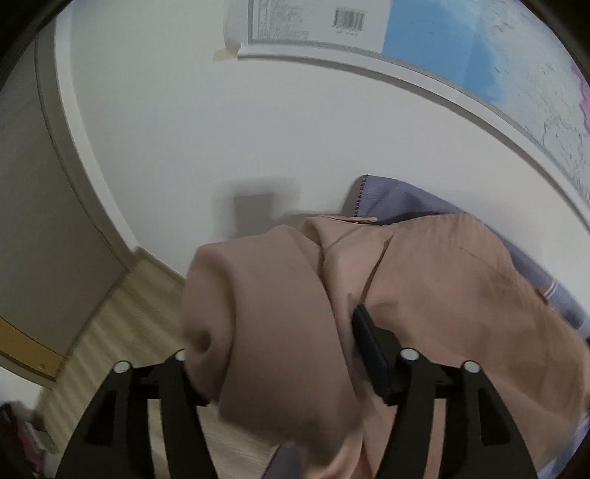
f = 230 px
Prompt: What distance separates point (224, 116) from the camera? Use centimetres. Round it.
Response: 24 cm.

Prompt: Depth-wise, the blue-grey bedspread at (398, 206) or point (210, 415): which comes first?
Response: The blue-grey bedspread at (398, 206).

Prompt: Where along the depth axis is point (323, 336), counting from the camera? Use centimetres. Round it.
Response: 8 cm.

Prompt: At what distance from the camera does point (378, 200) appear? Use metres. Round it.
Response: 0.22 m.

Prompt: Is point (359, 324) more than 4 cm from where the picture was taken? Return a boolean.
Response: True

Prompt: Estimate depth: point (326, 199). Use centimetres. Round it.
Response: 27 cm.

